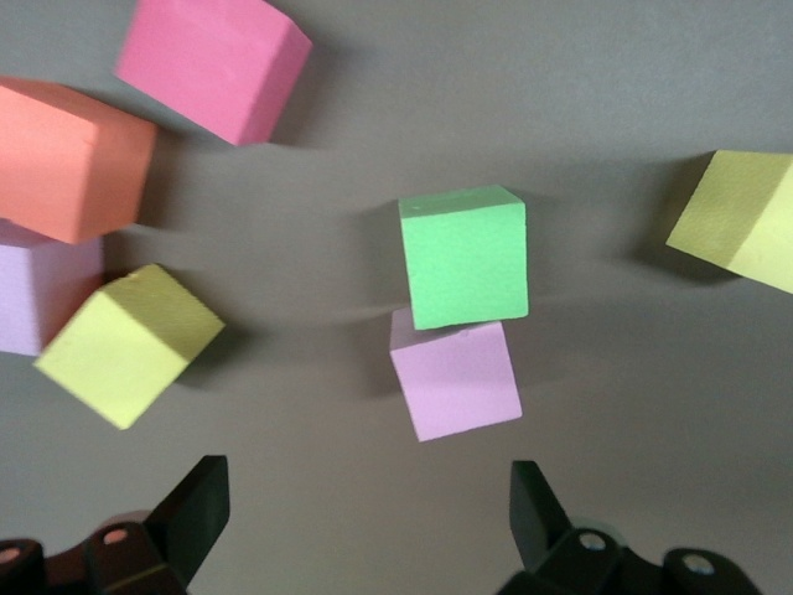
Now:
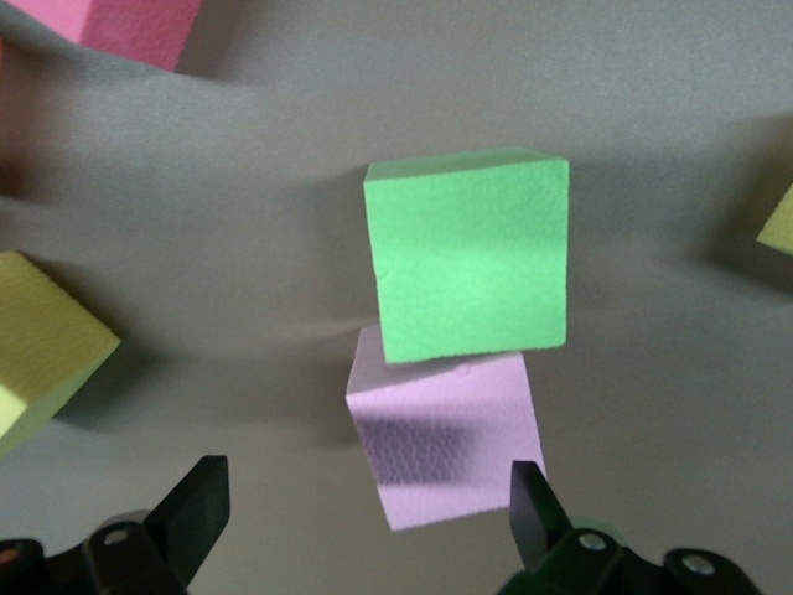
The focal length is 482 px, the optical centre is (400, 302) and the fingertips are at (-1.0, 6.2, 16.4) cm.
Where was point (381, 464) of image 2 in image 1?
[412, 396]
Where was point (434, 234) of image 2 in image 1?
[444, 249]
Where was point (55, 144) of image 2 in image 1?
[183, 191]
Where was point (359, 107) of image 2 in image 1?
[391, 161]
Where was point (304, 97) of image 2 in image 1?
[353, 156]
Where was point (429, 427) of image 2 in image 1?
[444, 370]
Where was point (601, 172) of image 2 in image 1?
[556, 200]
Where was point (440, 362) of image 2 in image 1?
[449, 328]
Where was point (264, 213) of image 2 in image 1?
[326, 233]
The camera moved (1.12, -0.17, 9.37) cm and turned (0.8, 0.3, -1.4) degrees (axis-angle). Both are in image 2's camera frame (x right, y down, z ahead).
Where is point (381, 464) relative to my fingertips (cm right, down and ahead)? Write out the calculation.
Same point in image 1: (412, 396)
Lens distortion: small
With the camera's turn undone = (412, 396) rotated by (-0.8, -0.3, 1.4) degrees = (407, 403)
Disparity in y = 403 - 464 = -61 px
Pixels from centre = 403 - 302 = 101 px
Depth = (focal length * move down - pixels from centre * move ahead) / disparity = (482 * (-0.17) - 101 * 9.37) / (-61) = (-81.94 - 946.37) / (-61) = -1028.31 / (-61) = 16.9 cm
Right of the camera = (x - centre x) * depth / focal length = (381 - 400) * 16.9 / 482 = -0.7 cm
Down from the camera = (y - centre y) * depth / focal length = (464 - 302) * 16.9 / 482 = 5.7 cm
Offset = (right, down, depth) - fingertips = (-0.7, 5.7, 16.9) - (-1.0, 6.2, 16.4) = (0.3, -0.5, 0.5) cm
Is that point where the fingertips would close? maybe
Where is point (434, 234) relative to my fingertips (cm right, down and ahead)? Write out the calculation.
Same point in image 1: (444, 249)
Lens distortion: small
With the camera's turn undone = (444, 249) rotated by (-0.8, -0.3, 1.4) degrees = (443, 257)
Disparity in y = 257 - 234 = 23 px
Pixels from centre = 257 - 302 = -45 px
Depth = (focal length * move down - pixels from centre * move ahead) / disparity = (482 * (-0.17) - (-45) * 9.37) / 23 = (-81.94 - (-421.65)) / 23 = 339.71 / 23 = 14.8 cm
Right of the camera = (x - centre x) * depth / focal length = (434 - 400) * 14.8 / 482 = 1.0 cm
Down from the camera = (y - centre y) * depth / focal length = (234 - 302) * 14.8 / 482 = -2.1 cm
Offset = (right, down, depth) - fingertips = (1.0, -2.1, 14.8) - (-1.0, 6.2, 16.4) = (2.0, -8.3, -1.6) cm
Is that point where the fingertips would close? no
